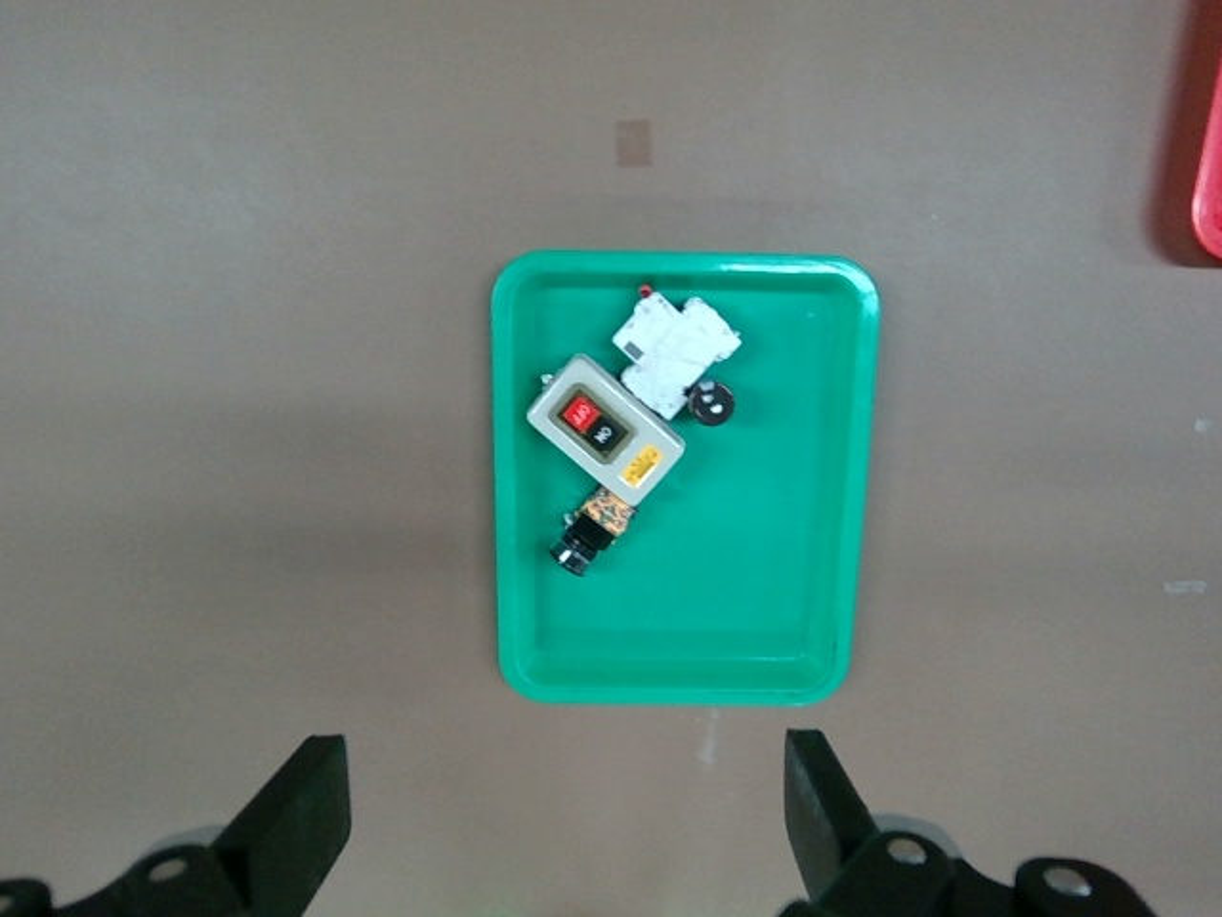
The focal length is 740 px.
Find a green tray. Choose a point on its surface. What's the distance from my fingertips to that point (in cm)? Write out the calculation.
Where the fingertips would meet: at (570, 746), depth ≈ 16.4 cm
Green tray: at (718, 602), depth ≈ 57.7 cm
Forward = object depth - fingertip depth = 57.7 - 16.4 = 41.3 cm
Right of the fingertips ≈ 9.0 cm
Down from the fingertips ≈ 4.4 cm
Straight-line distance = √(forward² + right² + down²) = √(41.3² + 9.0² + 4.4²) = 42.5 cm
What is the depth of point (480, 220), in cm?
51.7
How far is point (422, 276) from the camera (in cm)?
52.5
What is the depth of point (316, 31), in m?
0.492
